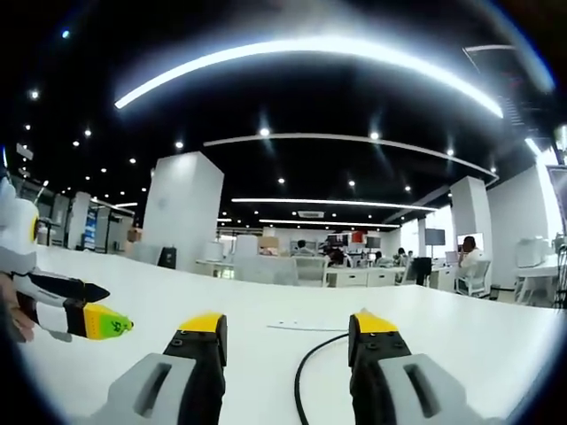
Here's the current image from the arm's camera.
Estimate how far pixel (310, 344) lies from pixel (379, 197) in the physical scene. around 18.0 ft
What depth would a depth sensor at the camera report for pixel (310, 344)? around 1.0 ft
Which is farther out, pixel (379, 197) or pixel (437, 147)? pixel (379, 197)
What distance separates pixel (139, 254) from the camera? around 4.1 ft
